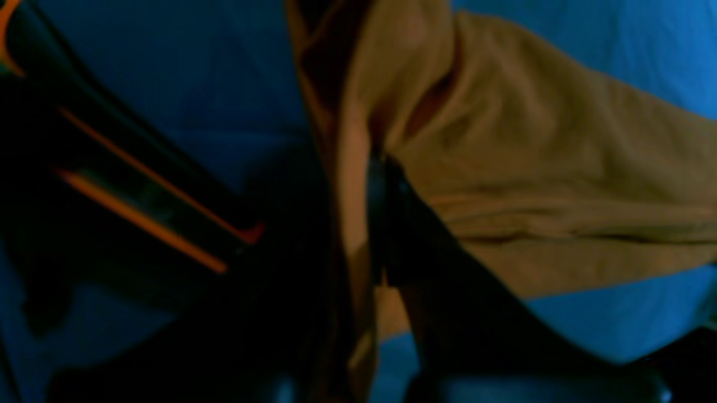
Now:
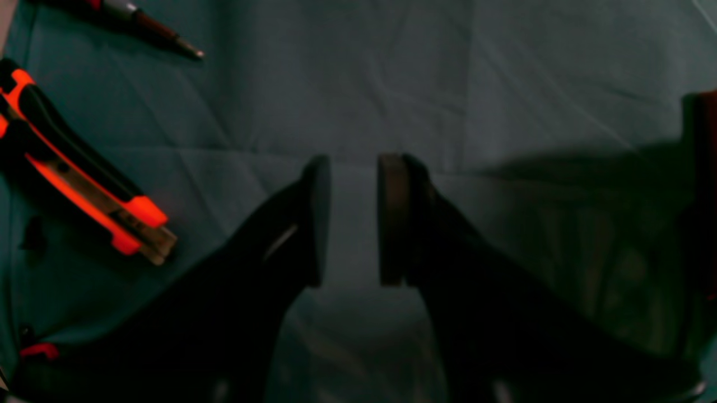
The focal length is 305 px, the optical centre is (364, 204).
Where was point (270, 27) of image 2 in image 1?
out of view
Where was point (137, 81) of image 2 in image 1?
[229, 18]
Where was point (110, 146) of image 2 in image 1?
[184, 129]
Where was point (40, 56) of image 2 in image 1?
out of view
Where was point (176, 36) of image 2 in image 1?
out of view
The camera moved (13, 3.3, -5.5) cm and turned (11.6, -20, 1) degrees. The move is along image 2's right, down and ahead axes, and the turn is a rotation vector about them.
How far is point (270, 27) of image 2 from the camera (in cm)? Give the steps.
Same point in image 1: out of view, so can't triangulate
Depth ≈ 18.6 cm
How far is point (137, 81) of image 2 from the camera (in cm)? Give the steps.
Same point in image 1: (229, 18)
Lens distortion: small
Without the rotation = (229, 18) rotated by (-11.6, 20, -1) degrees = (348, 107)
Disparity in x = 348 − 137 = 211 px
Pixels from centre = 348 − 364 = -16 px
Depth = (focal length × move right − pixels from centre × move ahead) / disparity = (305 × 13 − (-16) × (-5.5)) / 211 = (3965 − 88) / 211 = 3877 / 211 = 18.4 cm
